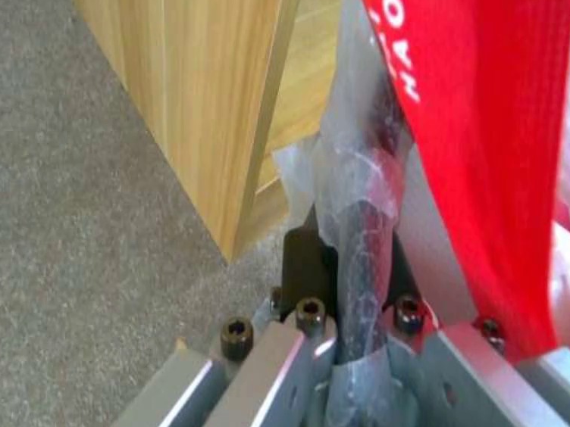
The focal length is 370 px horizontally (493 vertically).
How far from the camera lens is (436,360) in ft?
0.283

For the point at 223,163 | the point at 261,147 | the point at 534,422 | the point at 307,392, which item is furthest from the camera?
the point at 223,163

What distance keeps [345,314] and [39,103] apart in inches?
17.63

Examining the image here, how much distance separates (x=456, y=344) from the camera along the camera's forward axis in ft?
0.268

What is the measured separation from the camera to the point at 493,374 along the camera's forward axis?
7.4cm

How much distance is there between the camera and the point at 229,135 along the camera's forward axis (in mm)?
294

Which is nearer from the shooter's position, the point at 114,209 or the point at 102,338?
the point at 102,338

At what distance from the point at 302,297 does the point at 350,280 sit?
0.047ft

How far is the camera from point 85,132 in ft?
1.385

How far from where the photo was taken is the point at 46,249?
36.0cm

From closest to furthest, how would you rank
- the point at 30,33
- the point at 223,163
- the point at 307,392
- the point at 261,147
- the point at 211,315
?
the point at 307,392 → the point at 261,147 → the point at 223,163 → the point at 211,315 → the point at 30,33

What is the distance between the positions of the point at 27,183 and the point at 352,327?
39.9cm

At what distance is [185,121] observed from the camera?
1.144ft

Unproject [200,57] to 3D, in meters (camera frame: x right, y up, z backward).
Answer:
(-0.063, 0.089, -0.284)

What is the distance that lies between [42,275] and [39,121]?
142 mm

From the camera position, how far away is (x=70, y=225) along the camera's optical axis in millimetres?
375

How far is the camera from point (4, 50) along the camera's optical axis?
444 mm

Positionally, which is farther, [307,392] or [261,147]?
[261,147]

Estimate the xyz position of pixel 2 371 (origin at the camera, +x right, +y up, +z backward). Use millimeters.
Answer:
(-233, -98, -310)

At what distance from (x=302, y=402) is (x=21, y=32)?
1.733ft

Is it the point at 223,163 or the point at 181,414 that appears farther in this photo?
the point at 223,163

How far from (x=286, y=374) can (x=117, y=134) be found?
41.1cm

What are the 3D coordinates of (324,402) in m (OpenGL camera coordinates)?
(0.011, -0.039, -0.100)
